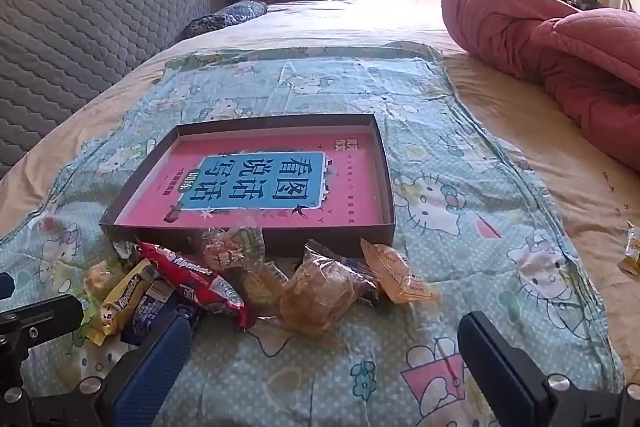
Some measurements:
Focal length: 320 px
How wide is the orange-wrapped snack at x=401, y=285, so I know how far to open the claw?
Answer: 28 mm
Need depth of the red pack from the camera.
Answer: 231 mm
